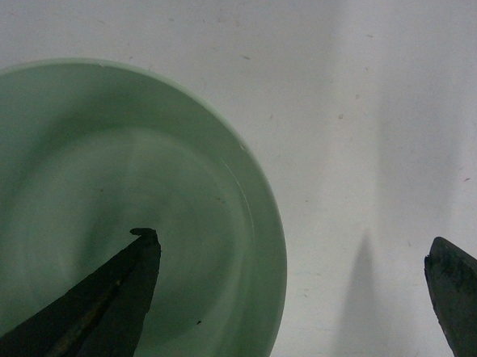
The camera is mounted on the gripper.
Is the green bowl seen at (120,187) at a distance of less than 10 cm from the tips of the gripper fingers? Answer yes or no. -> Yes
